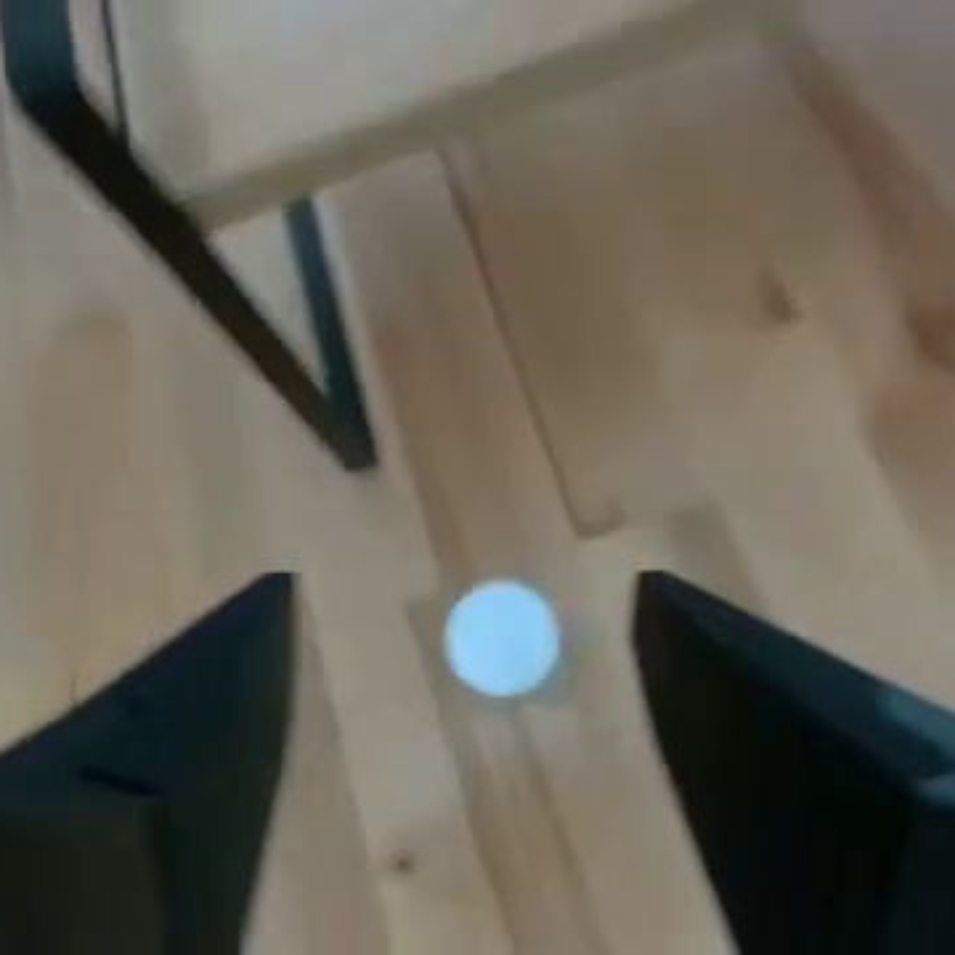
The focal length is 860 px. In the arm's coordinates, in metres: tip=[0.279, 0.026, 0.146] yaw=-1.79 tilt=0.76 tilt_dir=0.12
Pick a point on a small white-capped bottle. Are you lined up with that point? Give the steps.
Small white-capped bottle: at (500, 640)
Where the gripper would land if lowered straight down: (590, 708)
Gap right in the picture ≈ -0.014 m
Gap up in the picture ≈ 0.011 m
Picture right, in the arm's axes = (cos(yaw), sin(yaw)) = (cos(-1.79), sin(-1.79)) = (-0.217, -0.976)
Picture up, in the arm's axes = (-sin(yaw), cos(yaw)) = (0.976, -0.217)
Move = gap right × picture right + gap up × picture up = -0.014 × (-0.217, -0.976) + 0.011 × (0.976, -0.217) = (0.014, 0.011) m
Target = tip + move = (0.279, 0.026) + (0.014, 0.011) = (0.293, 0.037) m
Distance to move = √(0.014² + 0.011²) = 0.018 m
Lined up (within 0.02 m)? 0.018 < 0.02, so yes
